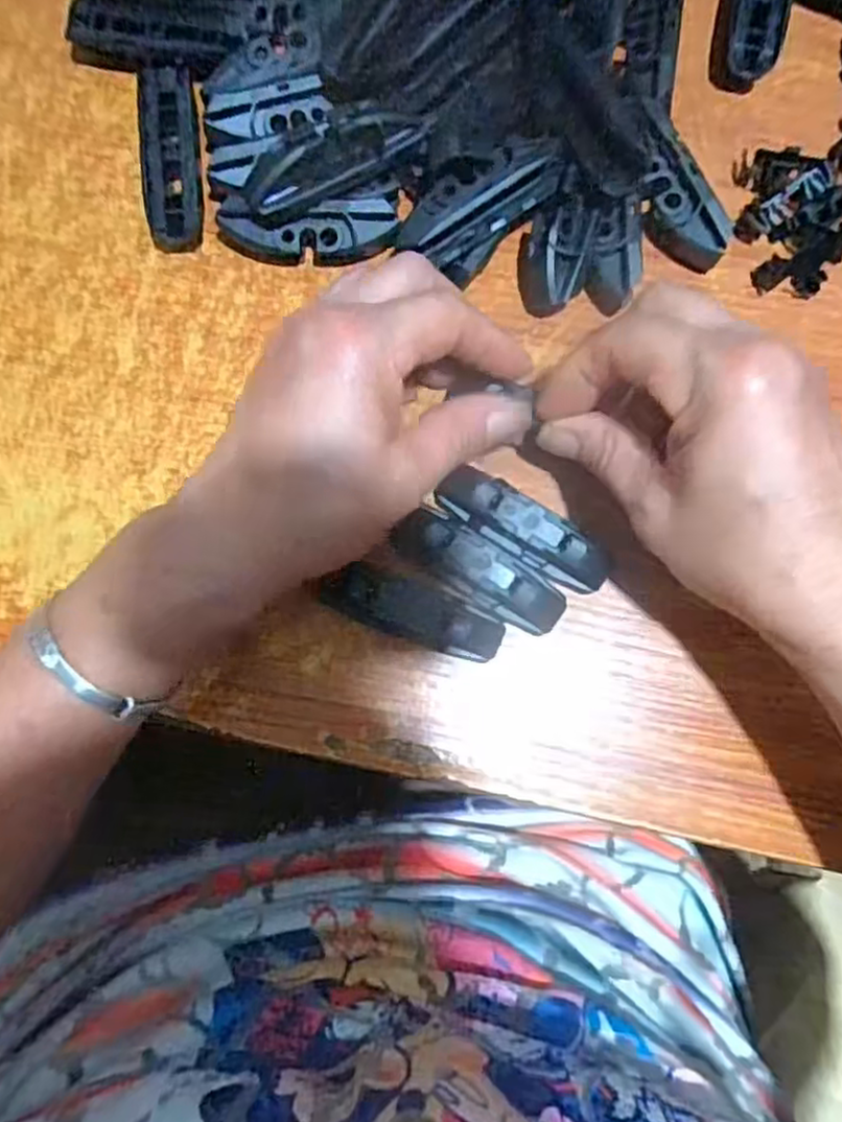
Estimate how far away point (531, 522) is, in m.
0.279
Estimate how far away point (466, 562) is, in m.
0.277
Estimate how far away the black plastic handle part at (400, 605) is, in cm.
28.7
